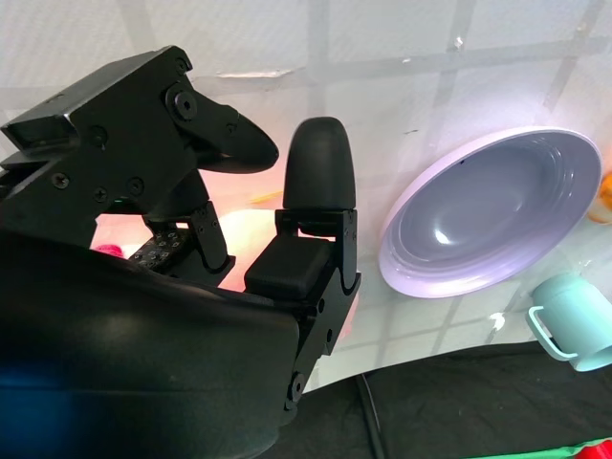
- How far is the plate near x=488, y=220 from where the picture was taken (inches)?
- Roughly 13.6 in from the viewpoint.
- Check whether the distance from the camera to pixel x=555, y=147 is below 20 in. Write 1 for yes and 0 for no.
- 1
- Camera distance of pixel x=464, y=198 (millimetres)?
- Its depth is about 320 mm.
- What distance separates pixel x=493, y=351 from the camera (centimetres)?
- 90.3 cm or so.
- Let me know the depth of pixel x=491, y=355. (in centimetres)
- The camera is 89.5 cm from pixel x=491, y=355.
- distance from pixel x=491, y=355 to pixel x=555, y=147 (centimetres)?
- Somewhere around 75.6 cm.
